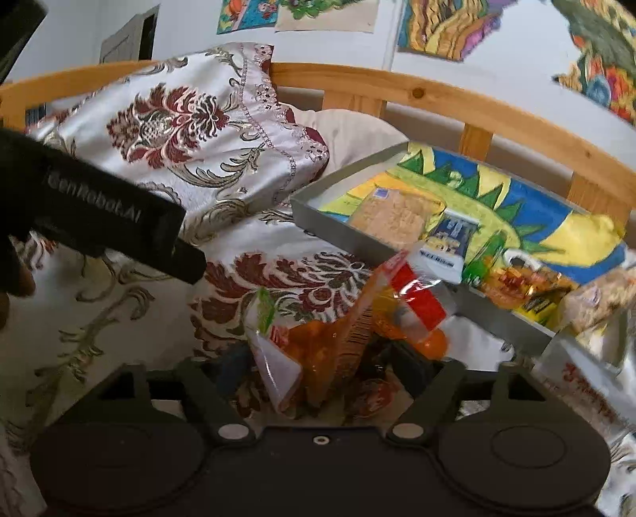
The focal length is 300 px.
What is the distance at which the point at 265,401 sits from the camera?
5.83 inches

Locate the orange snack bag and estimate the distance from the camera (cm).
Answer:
(338, 334), 12.8 cm

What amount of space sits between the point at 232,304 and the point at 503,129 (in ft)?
1.400

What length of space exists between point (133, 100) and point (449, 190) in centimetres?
46.5

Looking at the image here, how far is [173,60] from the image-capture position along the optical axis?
34.8cm

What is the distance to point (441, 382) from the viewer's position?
7.7 cm

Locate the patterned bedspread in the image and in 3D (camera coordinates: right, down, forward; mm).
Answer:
(119, 318), at (-139, 31, 168)

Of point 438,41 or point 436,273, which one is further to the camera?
point 438,41

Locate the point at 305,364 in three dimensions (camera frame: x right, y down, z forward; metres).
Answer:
(-0.007, 0.040, 0.127)

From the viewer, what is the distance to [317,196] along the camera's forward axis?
1.115 feet

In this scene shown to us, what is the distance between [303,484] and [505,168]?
0.472 metres

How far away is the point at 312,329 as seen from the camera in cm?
13.6

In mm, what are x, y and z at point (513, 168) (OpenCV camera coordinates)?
(289, -159, 360)

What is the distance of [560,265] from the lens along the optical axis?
0.252 metres

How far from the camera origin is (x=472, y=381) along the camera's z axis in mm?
77

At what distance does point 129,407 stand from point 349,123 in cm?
47.5

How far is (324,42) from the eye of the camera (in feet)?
1.596

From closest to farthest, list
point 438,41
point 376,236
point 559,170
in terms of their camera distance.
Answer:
1. point 376,236
2. point 559,170
3. point 438,41

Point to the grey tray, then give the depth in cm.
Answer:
[382, 246], 24.7 cm

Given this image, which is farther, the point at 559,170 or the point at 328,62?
the point at 328,62
